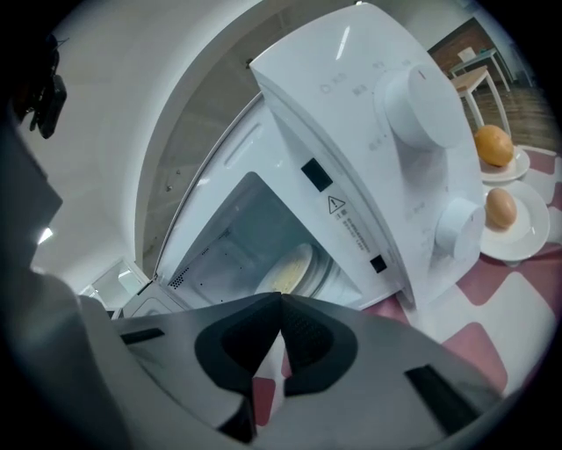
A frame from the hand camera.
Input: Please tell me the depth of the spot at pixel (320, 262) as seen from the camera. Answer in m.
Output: It's 0.211 metres away.
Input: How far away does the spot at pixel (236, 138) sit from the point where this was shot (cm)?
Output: Maybe 8.2 centimetres.
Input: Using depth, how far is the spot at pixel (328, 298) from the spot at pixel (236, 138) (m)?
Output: 0.202 metres or so.
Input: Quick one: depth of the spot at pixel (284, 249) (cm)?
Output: The camera is 41.6 centimetres from the spot at pixel (284, 249).
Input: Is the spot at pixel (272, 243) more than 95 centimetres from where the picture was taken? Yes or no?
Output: no
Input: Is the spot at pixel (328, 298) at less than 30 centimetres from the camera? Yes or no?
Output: yes
